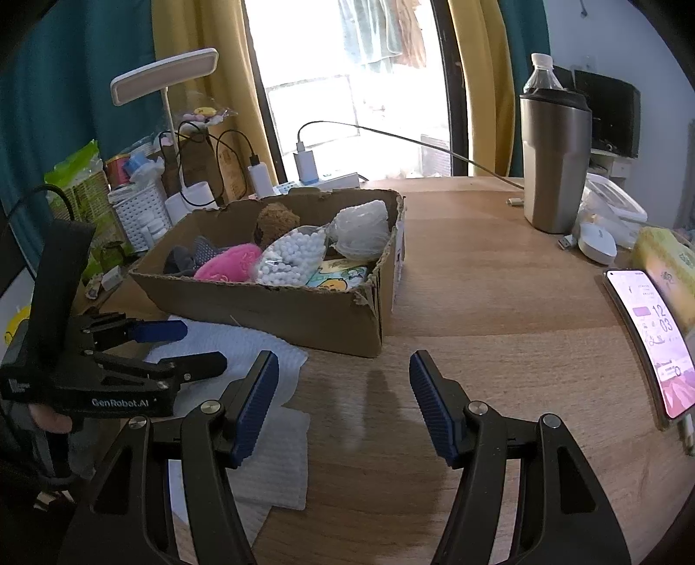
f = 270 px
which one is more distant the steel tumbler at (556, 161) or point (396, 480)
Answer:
steel tumbler at (556, 161)
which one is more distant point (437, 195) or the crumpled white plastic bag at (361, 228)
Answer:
point (437, 195)
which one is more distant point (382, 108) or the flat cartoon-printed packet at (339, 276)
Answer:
point (382, 108)
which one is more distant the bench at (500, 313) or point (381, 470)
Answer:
bench at (500, 313)
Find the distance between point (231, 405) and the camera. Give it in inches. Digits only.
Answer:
3.0
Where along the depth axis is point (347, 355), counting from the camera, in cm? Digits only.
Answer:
18.0
